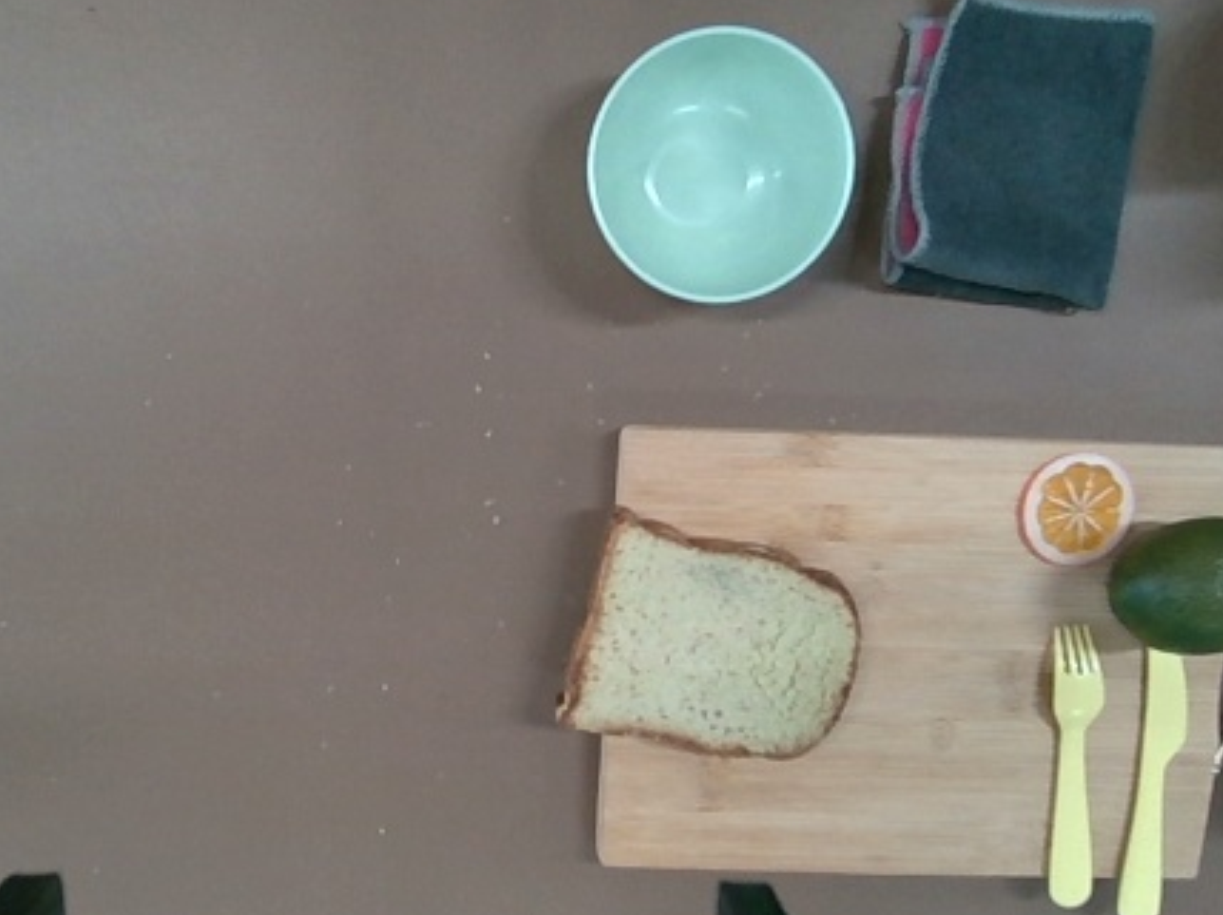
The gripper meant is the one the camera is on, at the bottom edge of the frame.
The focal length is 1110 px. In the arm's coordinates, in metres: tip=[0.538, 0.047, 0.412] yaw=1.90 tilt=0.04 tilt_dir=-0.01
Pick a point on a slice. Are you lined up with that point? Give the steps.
Slice: pixel (716, 645)
Where the gripper would land: (456, 500)
Offset right in the picture ≈ 0.131 m
Offset up in the picture ≈ -0.070 m
Picture right, in the arm's axes = (cos(yaw), sin(yaw)) = (cos(1.90), sin(1.90)) = (-0.323, 0.946)
Picture up, in the arm's axes = (-sin(yaw), cos(yaw)) = (-0.946, -0.323)
Move = offset right · picture right + offset up · picture up = 0.131 · (-0.323, 0.946) + (-0.070) · (-0.946, -0.323) = (0.024, 0.147) m
Goal = tip + move = (0.538, 0.047) + (0.024, 0.147) = (0.562, 0.194) m
Distance to move = √(0.024² + 0.147²) = 0.149 m
Lined up (within 0.02 m)? 0.149 ≥ 0.02, so no
